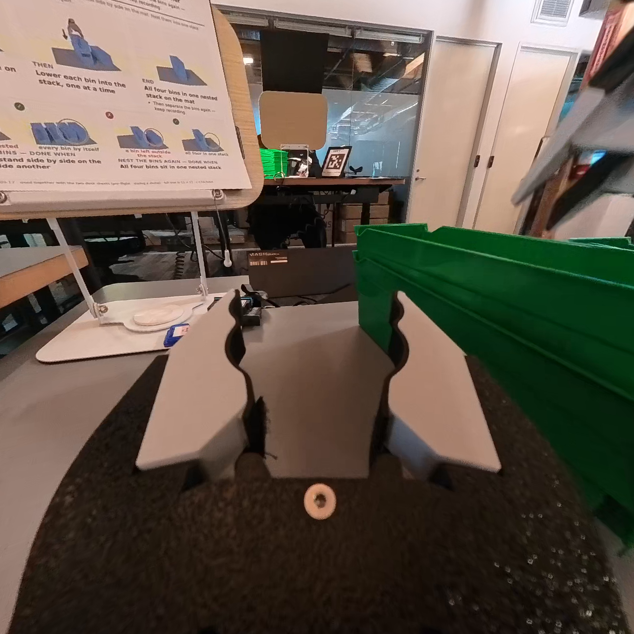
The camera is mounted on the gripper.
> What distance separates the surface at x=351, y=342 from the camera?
~33.3 centimetres
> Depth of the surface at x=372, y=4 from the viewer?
~289.4 centimetres
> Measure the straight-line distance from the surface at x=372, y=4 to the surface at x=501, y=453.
~448.9 centimetres
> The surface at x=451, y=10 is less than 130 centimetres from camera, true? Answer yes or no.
No
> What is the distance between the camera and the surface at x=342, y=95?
~324.7 centimetres
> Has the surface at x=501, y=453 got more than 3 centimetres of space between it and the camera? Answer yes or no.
Yes
